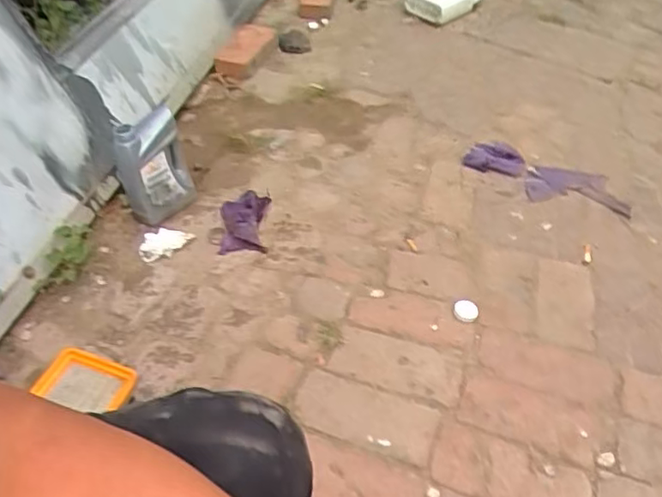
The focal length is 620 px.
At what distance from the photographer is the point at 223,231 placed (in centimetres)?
125.7

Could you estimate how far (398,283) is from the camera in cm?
123.2

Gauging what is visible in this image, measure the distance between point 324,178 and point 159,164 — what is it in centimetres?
39.2

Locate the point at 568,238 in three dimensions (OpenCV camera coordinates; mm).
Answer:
(526, -22, 1377)

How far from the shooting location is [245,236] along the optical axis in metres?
1.248

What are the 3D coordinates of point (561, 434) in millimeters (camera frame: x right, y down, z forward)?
(374, 303, 1011)

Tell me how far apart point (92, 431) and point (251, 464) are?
104 millimetres

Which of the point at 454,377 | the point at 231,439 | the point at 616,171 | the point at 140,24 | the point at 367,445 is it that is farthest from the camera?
the point at 616,171

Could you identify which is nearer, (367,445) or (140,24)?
(367,445)

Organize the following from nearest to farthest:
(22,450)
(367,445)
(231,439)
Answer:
(22,450), (231,439), (367,445)

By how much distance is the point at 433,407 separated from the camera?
40.62 inches

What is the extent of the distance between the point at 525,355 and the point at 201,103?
3.133ft

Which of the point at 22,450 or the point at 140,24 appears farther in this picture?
the point at 140,24

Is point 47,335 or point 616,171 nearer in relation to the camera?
point 47,335

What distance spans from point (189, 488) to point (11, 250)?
86.6 centimetres

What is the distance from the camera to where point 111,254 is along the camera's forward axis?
123.1 cm

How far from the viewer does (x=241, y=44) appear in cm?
156.0

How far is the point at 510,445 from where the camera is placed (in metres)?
0.996

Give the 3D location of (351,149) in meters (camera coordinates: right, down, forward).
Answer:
(0.048, -0.238, 1.497)

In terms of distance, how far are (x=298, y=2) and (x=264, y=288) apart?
107.5cm

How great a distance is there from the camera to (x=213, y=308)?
44.96 inches

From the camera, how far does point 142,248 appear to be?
1.208 m

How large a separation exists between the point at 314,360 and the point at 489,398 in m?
0.304
